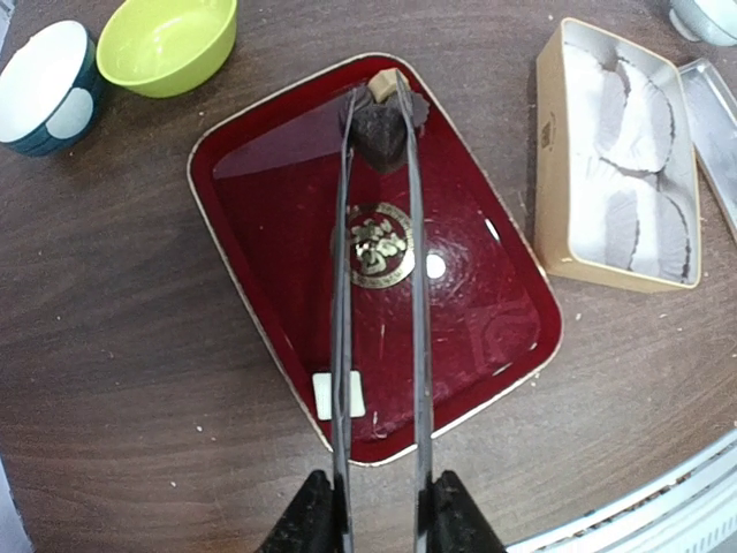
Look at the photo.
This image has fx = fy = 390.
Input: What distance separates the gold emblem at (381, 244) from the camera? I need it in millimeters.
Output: 243 mm
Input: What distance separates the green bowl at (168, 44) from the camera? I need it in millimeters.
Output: 243 mm
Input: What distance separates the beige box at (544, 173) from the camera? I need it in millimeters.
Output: 241 mm
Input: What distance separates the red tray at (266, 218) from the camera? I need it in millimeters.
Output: 242 mm
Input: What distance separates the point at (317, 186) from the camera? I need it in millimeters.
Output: 245 mm
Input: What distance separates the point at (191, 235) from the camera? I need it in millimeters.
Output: 242 mm
